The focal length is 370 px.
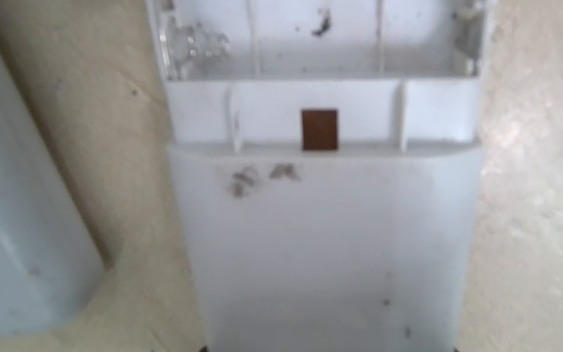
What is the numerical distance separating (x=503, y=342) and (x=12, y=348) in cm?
13.3

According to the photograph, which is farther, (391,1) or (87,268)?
(87,268)

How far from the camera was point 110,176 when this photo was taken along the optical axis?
8.6 cm

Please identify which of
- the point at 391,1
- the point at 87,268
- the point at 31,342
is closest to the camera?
the point at 391,1

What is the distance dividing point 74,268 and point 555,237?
101 millimetres

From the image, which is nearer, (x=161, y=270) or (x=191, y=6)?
(x=191, y=6)

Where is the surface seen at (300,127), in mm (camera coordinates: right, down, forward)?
(3, -8, 61)

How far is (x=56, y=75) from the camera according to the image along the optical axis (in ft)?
0.256

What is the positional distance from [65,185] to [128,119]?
0.075ft

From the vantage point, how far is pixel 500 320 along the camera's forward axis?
86mm

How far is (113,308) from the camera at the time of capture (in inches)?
4.08

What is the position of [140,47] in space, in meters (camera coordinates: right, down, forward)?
(-0.026, -0.023, 0.073)

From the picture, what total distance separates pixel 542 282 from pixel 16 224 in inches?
4.30

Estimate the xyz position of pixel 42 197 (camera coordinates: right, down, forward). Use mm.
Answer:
(-45, 4, 77)

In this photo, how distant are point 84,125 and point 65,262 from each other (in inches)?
1.02

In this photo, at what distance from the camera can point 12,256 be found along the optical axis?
78 mm

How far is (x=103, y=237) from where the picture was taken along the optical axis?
9.4 cm

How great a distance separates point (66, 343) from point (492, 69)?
0.125 meters

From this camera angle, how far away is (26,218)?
0.076m

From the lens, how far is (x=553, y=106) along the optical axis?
6.3 cm

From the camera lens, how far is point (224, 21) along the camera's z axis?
0.065 metres

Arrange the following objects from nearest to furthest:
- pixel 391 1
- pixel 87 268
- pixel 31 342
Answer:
pixel 391 1
pixel 87 268
pixel 31 342
